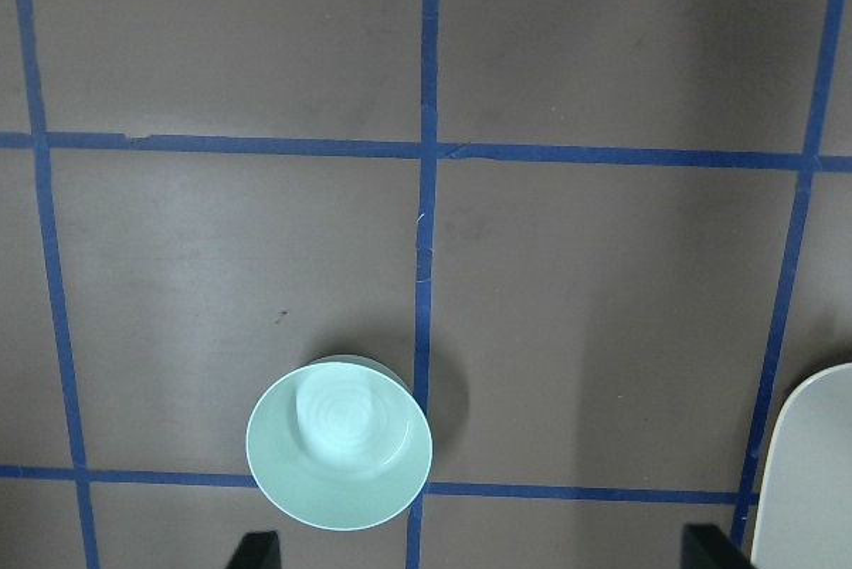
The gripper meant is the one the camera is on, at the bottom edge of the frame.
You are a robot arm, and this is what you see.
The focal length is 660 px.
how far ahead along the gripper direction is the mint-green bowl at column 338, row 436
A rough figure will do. 308 mm
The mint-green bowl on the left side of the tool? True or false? true
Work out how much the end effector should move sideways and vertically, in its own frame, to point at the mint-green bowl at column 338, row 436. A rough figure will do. left 80 mm and down 68 mm
